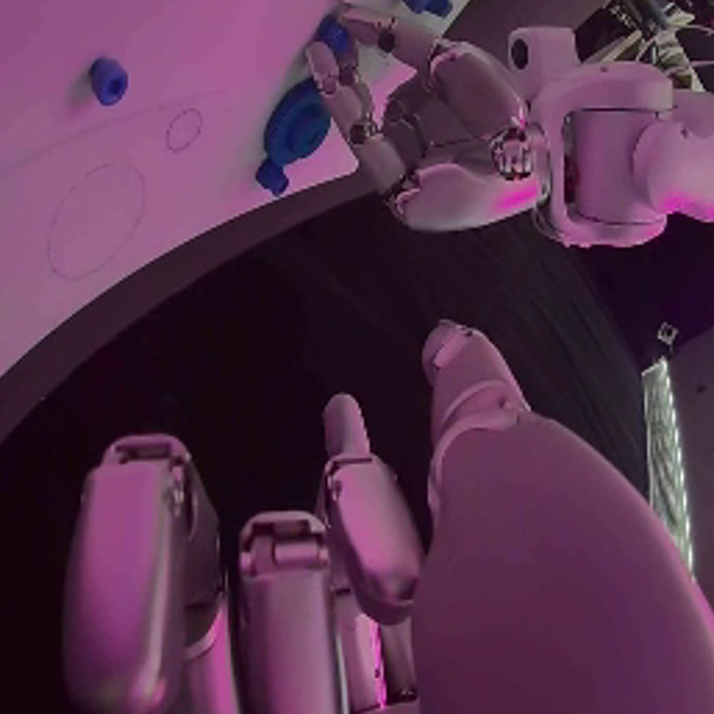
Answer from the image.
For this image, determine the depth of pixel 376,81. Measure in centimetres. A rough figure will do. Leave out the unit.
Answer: 32
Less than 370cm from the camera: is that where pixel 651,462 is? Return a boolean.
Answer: true
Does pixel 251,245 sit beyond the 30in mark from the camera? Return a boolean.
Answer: false
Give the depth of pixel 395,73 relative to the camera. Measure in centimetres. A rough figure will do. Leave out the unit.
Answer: 33
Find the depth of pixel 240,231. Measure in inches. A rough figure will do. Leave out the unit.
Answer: 15
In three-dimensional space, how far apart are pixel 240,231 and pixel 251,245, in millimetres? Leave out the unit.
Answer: 33
